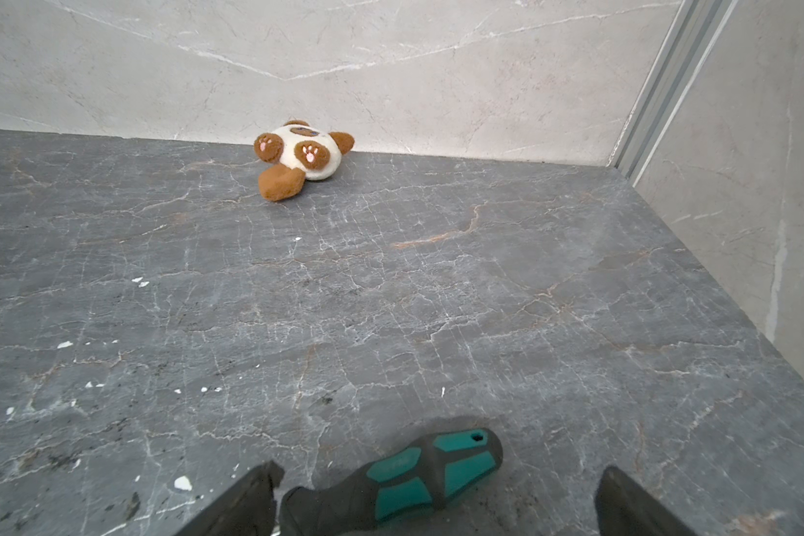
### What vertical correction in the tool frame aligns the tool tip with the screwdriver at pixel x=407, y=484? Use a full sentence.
The up/down offset of the screwdriver at pixel x=407, y=484 from the tool axis, in the end effector's frame, is 4.4 centimetres down.

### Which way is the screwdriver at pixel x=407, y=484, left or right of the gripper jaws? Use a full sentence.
To center on the screwdriver at pixel x=407, y=484, the arm must translate left.

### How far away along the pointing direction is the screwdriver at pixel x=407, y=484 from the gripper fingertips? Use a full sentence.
The remaining forward travel before the fingers are even with the screwdriver at pixel x=407, y=484 is 2.9 centimetres.

